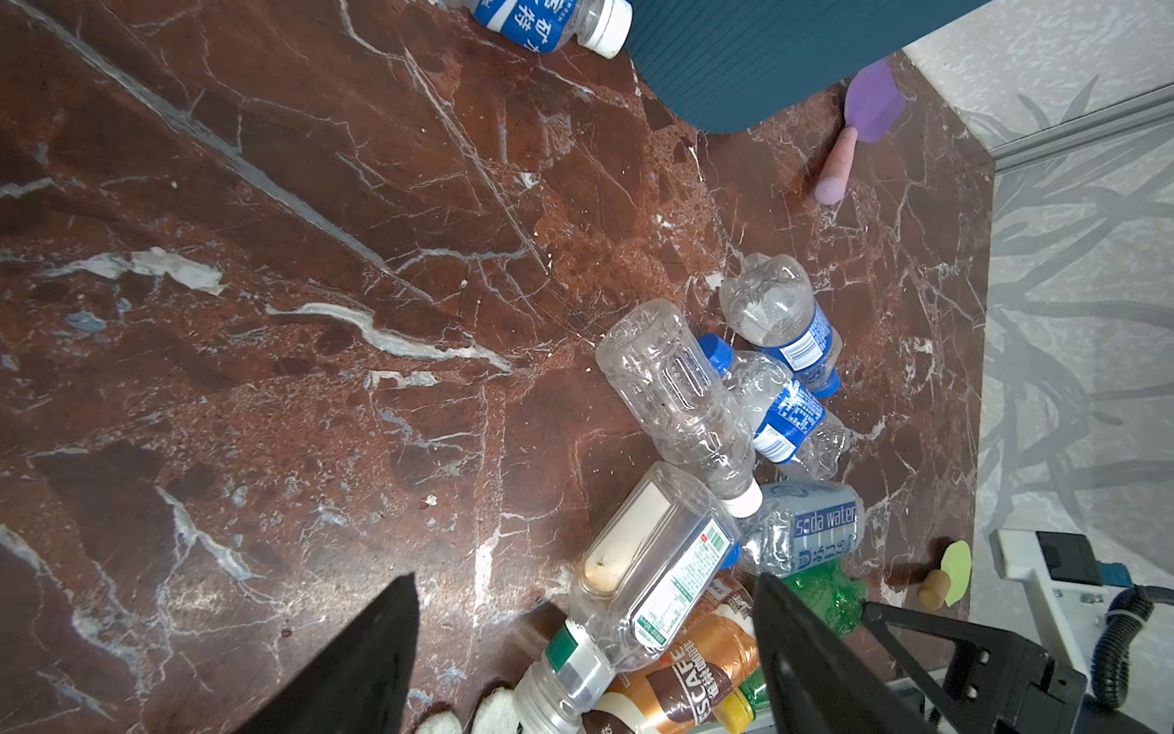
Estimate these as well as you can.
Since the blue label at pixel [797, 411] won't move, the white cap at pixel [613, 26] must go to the right in the image to meet it.
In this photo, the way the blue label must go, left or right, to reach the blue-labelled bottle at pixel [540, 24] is left.
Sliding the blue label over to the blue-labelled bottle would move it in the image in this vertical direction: up.
